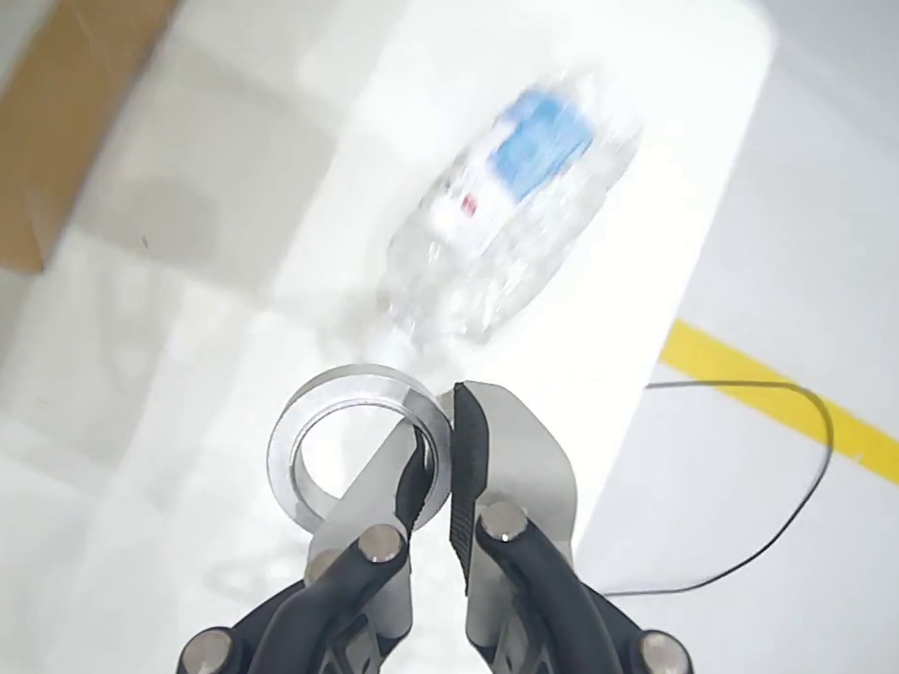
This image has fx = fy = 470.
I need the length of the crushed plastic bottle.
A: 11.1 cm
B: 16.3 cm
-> B
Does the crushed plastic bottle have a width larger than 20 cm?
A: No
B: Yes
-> A
